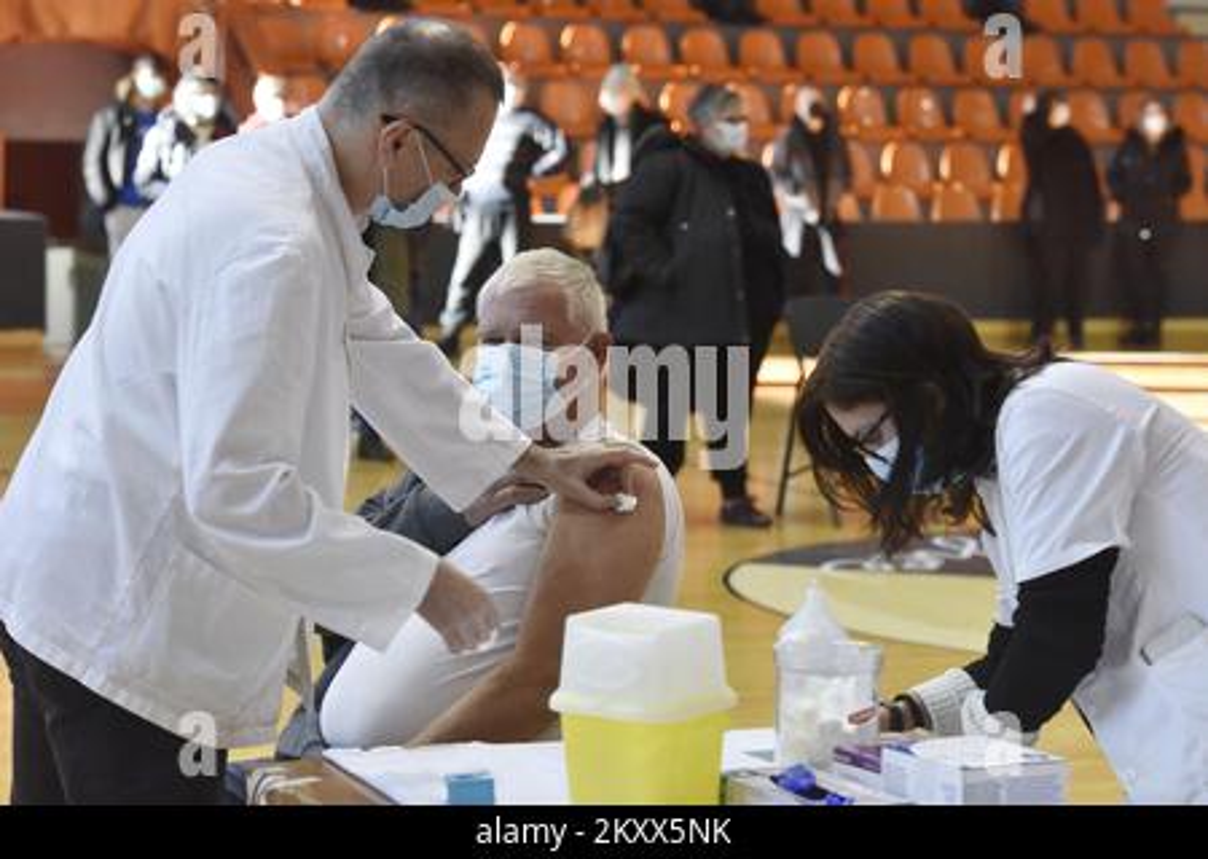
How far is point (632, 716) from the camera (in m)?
2.170
